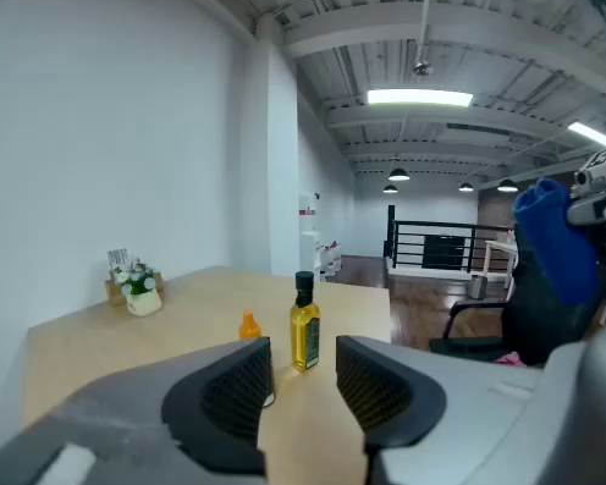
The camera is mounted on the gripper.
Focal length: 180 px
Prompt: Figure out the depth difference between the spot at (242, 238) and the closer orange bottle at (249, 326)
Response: 1.096 m.

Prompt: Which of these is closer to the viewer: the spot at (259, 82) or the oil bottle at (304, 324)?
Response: The oil bottle at (304, 324).

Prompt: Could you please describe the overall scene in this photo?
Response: A light wooden table stands against a white wall, with a couple of bottles and a small potted plant with white flowers on it. Behind it is a large room with a wooden floor, a dark railing, hanging lamps and exposed white ceiling beams. On the right there is a black office chair, with a blue item held up in front of it.

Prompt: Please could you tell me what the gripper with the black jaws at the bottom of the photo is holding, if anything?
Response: Nothing; its jaws are open.

